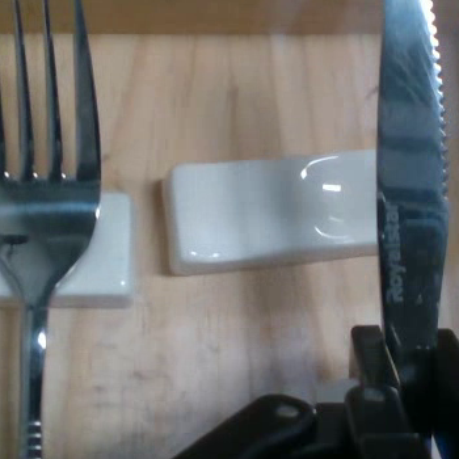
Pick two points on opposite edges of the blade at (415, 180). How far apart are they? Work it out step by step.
Real size ≈ 1.4 cm
Edge pixels: (378, 181), (445, 180)
Apparent size = √((445 − 378)² + (181 − 180)²) = 67 px
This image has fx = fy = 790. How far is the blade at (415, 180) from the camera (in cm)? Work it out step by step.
Depth = focal length × real size / apparent size = 790 × 1.4 / 67 = 16.5 cm
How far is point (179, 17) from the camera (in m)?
0.255
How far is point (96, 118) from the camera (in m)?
0.229
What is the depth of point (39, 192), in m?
0.224
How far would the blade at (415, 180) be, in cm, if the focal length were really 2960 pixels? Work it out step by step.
Depth = focal length × real size / apparent size = 2960 × 1.4 / 67 = 61.9 cm
